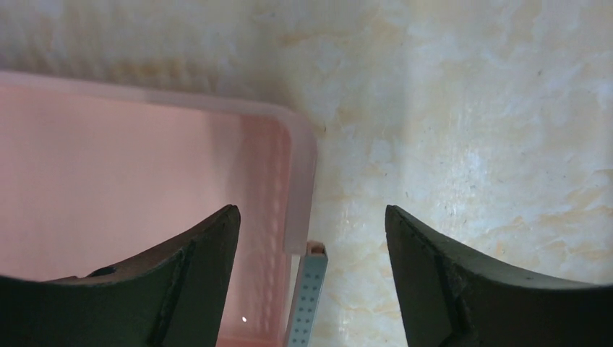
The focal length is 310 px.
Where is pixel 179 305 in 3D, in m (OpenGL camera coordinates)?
(-0.035, -0.035, -0.082)

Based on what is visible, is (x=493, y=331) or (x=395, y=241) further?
(x=395, y=241)

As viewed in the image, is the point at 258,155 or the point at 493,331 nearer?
the point at 493,331

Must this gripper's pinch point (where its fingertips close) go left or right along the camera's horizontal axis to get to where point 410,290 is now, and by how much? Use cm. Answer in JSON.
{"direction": "right", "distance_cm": 3.5}

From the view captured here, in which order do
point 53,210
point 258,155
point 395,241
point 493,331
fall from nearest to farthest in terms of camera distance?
point 493,331 → point 395,241 → point 258,155 → point 53,210

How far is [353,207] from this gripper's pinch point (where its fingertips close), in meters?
0.08

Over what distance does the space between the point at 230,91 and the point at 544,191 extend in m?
0.22

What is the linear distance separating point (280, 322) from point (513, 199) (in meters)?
0.20

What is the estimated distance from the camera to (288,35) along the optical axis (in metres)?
0.19

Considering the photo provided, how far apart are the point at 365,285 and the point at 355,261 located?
0.90 inches

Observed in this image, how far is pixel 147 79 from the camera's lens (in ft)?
0.68

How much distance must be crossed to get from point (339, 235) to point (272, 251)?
0.05m

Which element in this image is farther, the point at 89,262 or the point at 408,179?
the point at 89,262

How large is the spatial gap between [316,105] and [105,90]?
11.7 centimetres

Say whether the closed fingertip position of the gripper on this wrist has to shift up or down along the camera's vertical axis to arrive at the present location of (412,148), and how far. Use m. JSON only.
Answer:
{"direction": "up", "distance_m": 0.036}

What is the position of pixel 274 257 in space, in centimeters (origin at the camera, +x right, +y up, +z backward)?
(-2.8, -6.4, -23.7)

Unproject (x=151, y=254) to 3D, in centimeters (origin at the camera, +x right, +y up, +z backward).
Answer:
(-4.6, -2.3, -8.9)

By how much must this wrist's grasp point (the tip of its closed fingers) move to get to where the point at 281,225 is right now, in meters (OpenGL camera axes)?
(-0.022, -0.019, -0.080)

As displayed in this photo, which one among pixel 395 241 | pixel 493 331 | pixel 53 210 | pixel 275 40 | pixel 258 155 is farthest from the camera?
pixel 53 210

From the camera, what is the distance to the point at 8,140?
228mm

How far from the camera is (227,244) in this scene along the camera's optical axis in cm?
12.7

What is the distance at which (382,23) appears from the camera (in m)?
0.19

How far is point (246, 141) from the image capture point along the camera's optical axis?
0.21 metres

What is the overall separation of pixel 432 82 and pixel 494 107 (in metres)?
0.04

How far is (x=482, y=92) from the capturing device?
19.7 centimetres

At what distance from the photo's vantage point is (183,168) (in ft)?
0.73

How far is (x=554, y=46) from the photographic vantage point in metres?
0.19
